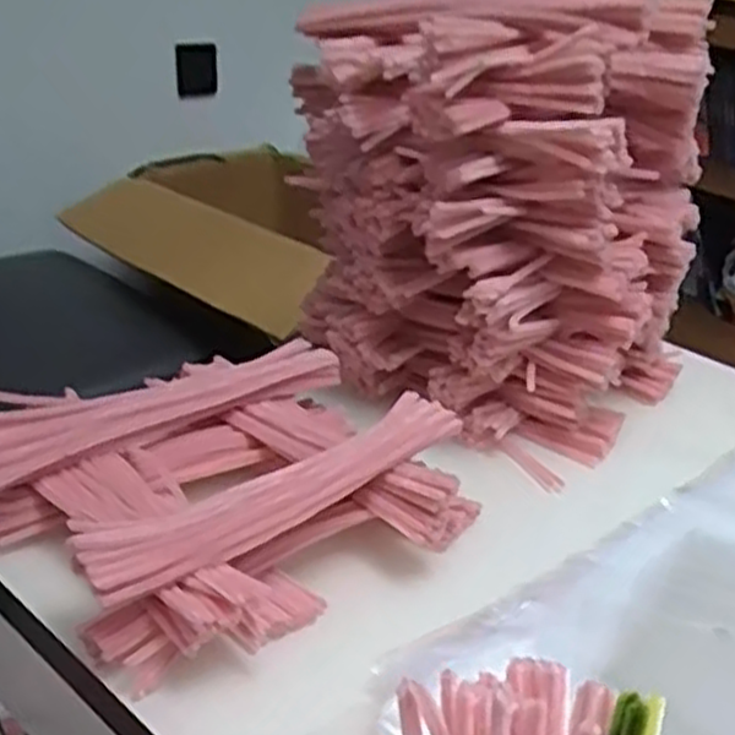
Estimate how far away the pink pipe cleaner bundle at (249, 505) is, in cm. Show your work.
Endpoints: (87, 577), (456, 418)
Actual size ~ 27.5 cm
Size in the image = sqrt((456 - 87)**2 + (577 - 418)**2) = 402 px
Focal length ~ 920 px
Depth = focal length * actual size / size in the image = 920 * 27.5 / 402 = 62.9 cm
